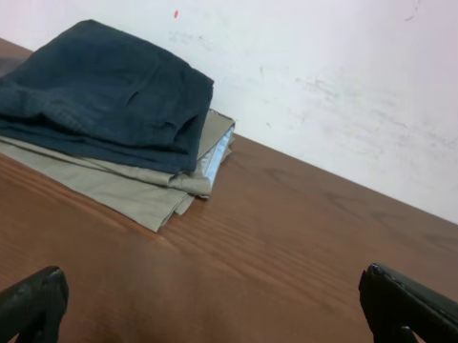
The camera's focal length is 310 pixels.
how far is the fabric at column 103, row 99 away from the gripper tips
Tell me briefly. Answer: The distance separating the fabric at column 103, row 99 from the fingertips is 379mm.
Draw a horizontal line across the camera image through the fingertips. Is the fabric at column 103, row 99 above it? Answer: Yes.
